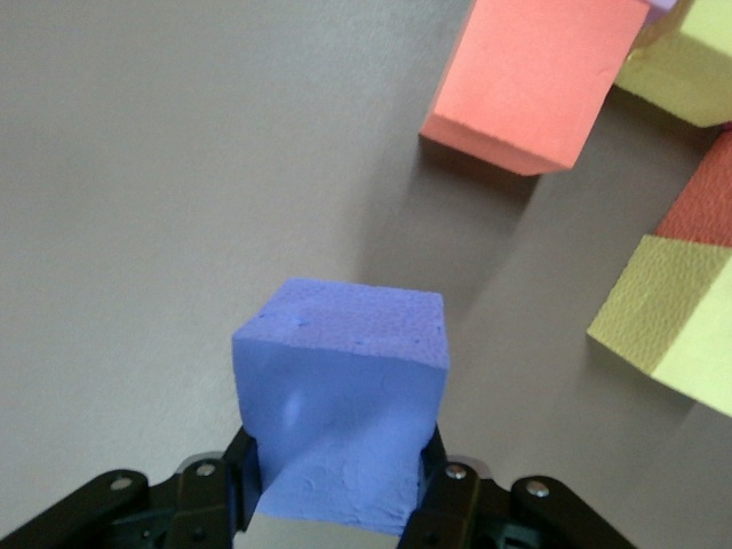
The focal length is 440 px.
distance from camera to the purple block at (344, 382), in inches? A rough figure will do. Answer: 5 in
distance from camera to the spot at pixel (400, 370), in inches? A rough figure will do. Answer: 5 in
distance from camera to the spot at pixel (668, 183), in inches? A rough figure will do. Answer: 9 in
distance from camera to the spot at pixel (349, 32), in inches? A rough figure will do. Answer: 8 in
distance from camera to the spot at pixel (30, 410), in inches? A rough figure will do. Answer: 10 in
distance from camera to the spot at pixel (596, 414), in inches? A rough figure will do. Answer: 10 in
